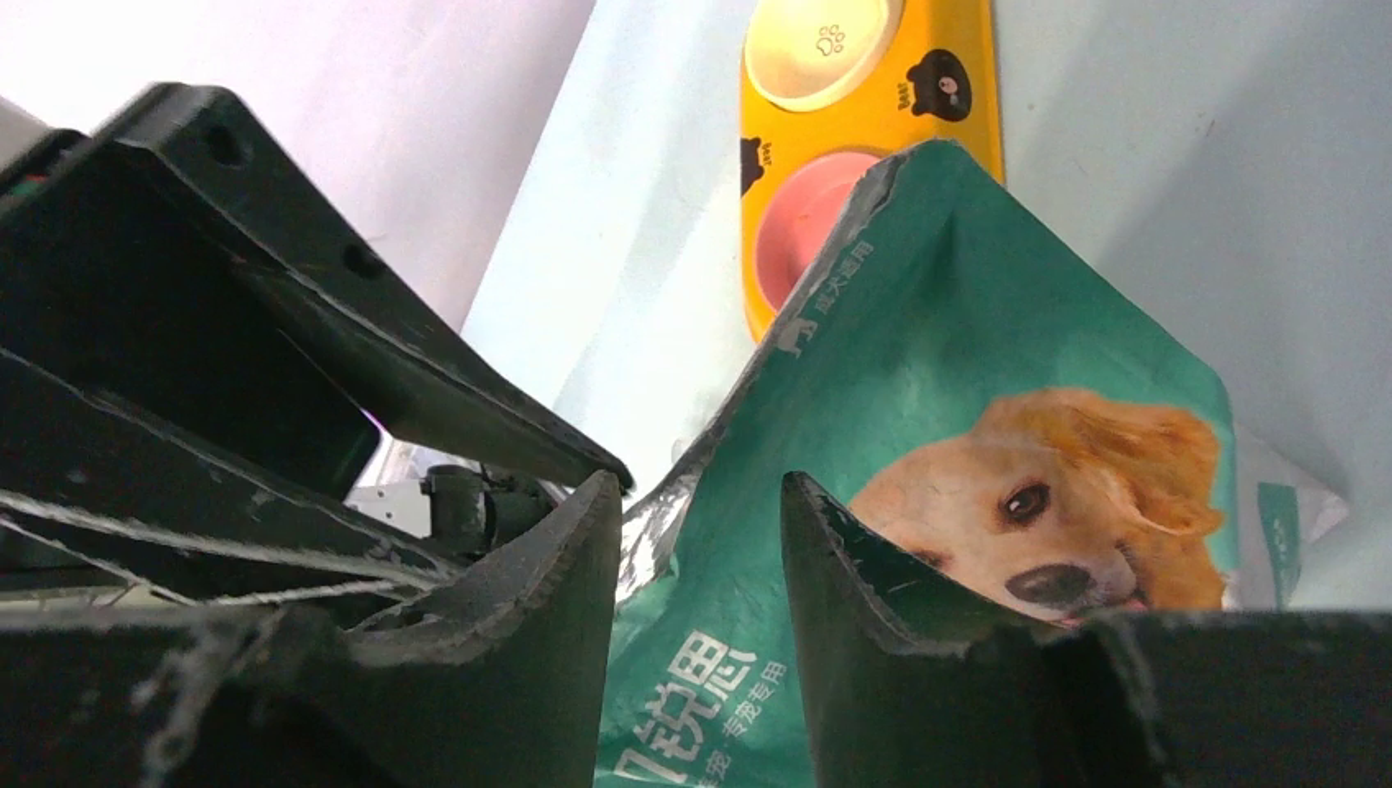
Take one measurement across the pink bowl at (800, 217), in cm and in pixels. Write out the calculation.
Physical size ≈ 11.1 cm
Edge pixels: (757, 283), (843, 151)
Size in the image = √((843 - 757)² + (283 - 151)²) = 158 px
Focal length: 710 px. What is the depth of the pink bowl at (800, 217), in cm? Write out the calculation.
Distance from the camera = focal length · physical size / size in the image = 710 · 11.1 / 158 = 49.9 cm
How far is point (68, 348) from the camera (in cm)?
12.9
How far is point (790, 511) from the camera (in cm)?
12.9
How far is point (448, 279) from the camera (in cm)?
87.9
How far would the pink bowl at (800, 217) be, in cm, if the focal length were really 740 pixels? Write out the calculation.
Distance from the camera = focal length · physical size / size in the image = 740 · 11.1 / 158 = 52.0 cm
